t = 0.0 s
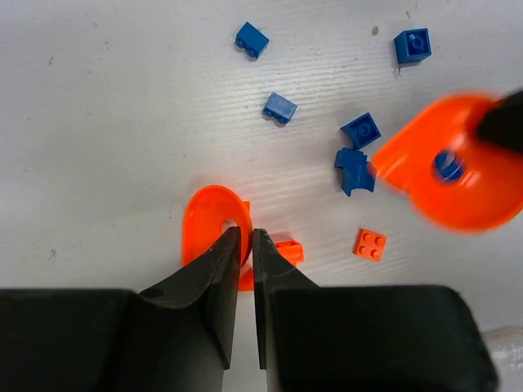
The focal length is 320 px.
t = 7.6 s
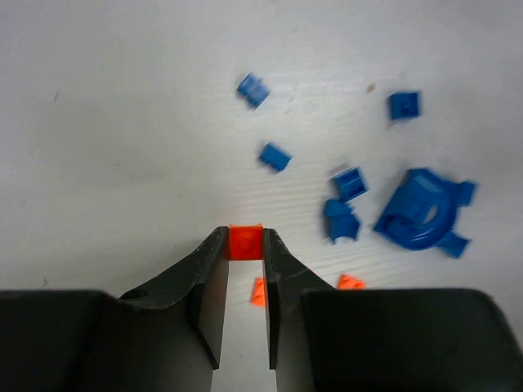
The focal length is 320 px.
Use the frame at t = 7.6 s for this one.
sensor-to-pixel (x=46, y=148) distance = 167 mm
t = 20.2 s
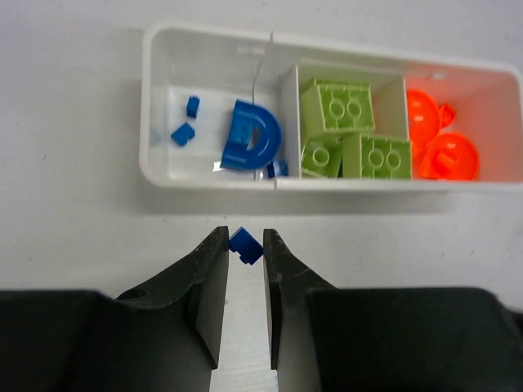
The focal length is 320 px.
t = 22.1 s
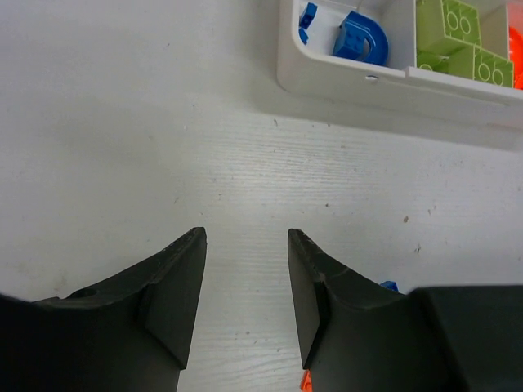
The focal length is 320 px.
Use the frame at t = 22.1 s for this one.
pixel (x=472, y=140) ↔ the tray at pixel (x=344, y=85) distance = 151 mm
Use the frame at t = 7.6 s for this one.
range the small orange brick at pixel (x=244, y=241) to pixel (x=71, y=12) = 151 mm
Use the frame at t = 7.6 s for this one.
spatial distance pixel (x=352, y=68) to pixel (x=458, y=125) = 84 mm
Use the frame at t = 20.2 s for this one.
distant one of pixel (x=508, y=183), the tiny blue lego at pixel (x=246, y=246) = pixel (x=508, y=183)
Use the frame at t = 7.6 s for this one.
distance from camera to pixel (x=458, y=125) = 212 mm
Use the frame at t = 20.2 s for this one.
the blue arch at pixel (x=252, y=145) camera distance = 241 mm
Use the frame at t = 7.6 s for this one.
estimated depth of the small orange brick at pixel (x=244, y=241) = 146 mm
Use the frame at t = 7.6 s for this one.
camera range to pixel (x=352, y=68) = 196 mm
